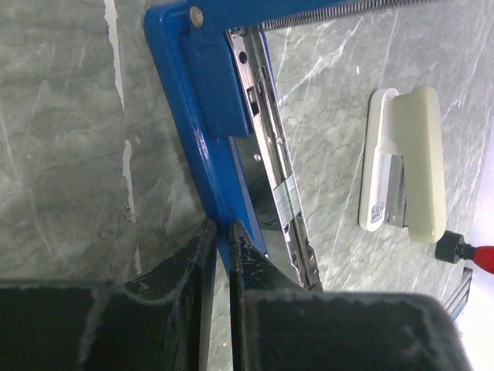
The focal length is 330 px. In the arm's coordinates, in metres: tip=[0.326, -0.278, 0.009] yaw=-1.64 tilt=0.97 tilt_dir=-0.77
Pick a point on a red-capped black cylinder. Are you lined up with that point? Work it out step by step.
Red-capped black cylinder: at (483, 257)
Spot straight below the gripper: (211, 222)
Gap right in the picture ≈ 0.384 m
Gap up in the picture ≈ -0.115 m
Picture right, in the arm's axes = (cos(yaw), sin(yaw)) = (cos(-1.64), sin(-1.64)) = (-0.069, -0.998)
Picture up, in the arm's axes = (-sin(yaw), cos(yaw)) = (0.998, -0.069)
Move = gap right × picture right + gap up × picture up = 0.384 × (-0.069, -0.998) + (-0.115) × (0.998, -0.069) = (-0.141, -0.375) m
Target = tip + move = (0.326, -0.278) + (-0.141, -0.375) = (0.185, -0.653) m
Length of the move = √((-0.141)² + (-0.375)²) = 0.401 m
Lined up (within 0.02 m)? 0.401 ≥ 0.02, so no
